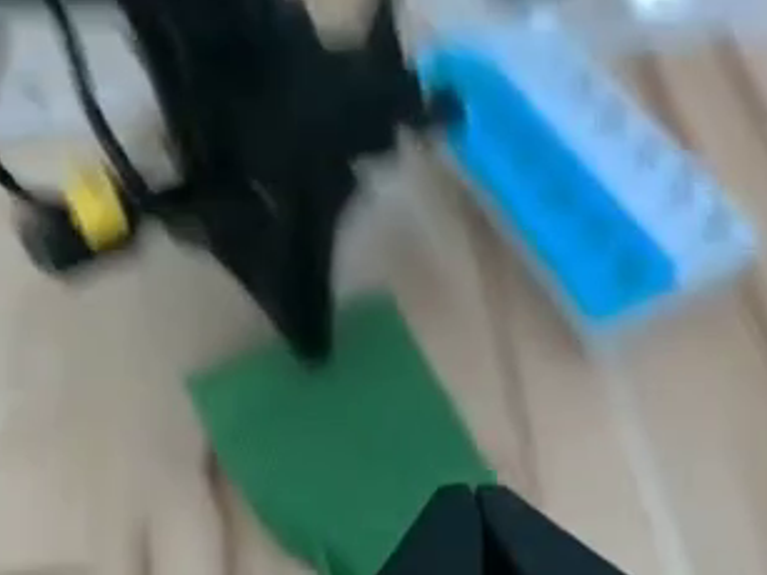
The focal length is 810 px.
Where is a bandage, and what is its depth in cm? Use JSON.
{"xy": [336, 451], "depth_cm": 34.2}
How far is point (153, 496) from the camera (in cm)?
33.5
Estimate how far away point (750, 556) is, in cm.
31.5
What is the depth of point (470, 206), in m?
0.408
